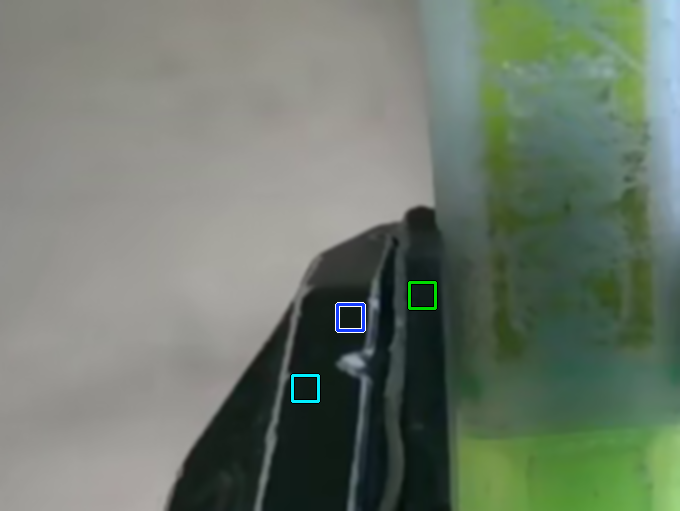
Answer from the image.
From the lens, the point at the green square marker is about 8 centimeters away.
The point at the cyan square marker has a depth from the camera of 7 centimeters.
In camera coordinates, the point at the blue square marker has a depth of 8 centimeters.
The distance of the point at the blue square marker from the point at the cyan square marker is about 1 centimeter.
